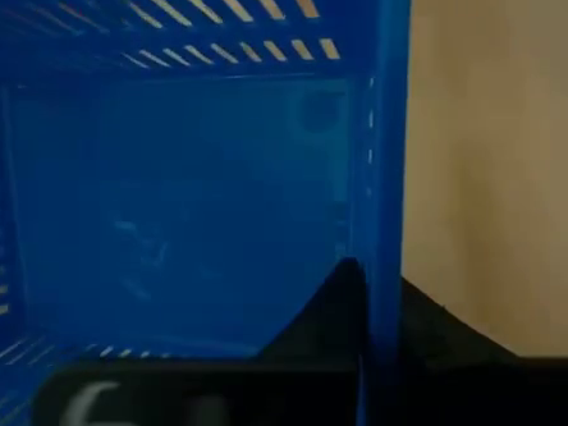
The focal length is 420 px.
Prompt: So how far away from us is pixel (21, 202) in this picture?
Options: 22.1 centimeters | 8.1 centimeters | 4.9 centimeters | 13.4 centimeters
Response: 22.1 centimeters

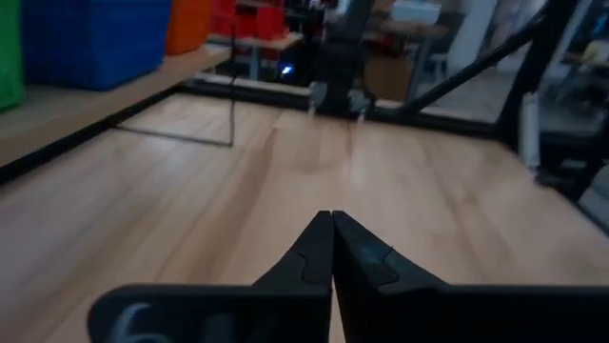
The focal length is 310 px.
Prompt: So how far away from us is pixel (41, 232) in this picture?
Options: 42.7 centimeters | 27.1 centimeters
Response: 27.1 centimeters

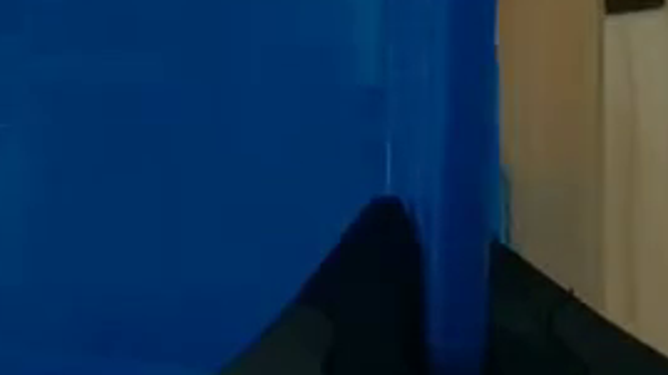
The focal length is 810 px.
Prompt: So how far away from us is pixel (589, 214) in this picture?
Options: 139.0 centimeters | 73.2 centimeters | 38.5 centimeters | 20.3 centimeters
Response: 20.3 centimeters

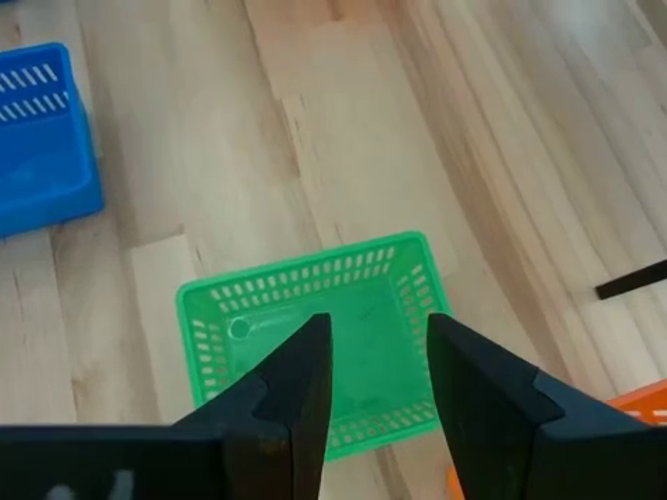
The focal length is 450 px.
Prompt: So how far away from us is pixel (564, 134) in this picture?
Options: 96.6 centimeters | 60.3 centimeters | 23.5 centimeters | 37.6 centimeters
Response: 37.6 centimeters

